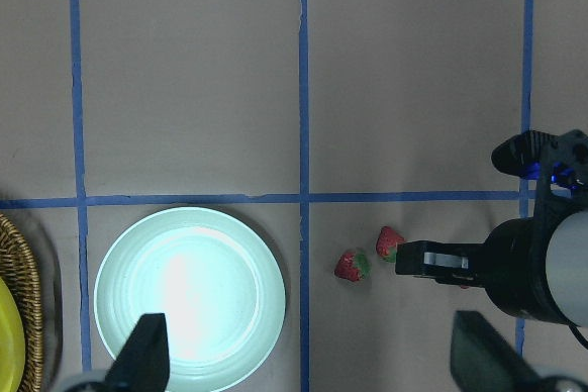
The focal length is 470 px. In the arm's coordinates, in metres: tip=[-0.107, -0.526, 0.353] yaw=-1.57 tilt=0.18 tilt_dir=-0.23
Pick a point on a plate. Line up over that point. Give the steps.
Plate: at (193, 265)
Going straight down, the gripper lands at: (280, 237)
Gap right in the picture ≈ -0.094 m
Gap up in the picture ≈ -0.028 m
Picture right, in the arm's axes = (cos(yaw), sin(yaw)) = (cos(-1.57), sin(-1.57)) = (0.001, -1.000)
Picture up, in the arm's axes = (-sin(yaw), cos(yaw)) = (1.000, 0.001)
Move = gap right × picture right + gap up × picture up = -0.094 × (0.001, -1.000) + (-0.028) × (1.000, 0.001) = (-0.028, 0.094) m
Target = tip + move = (-0.107, -0.526) + (-0.028, 0.094) = (-0.135, -0.432) m
Distance to move = √((-0.028)² + 0.094²) = 0.098 m
Lined up before the move (within 0.02 m)? 0.098 ≥ 0.02, so no
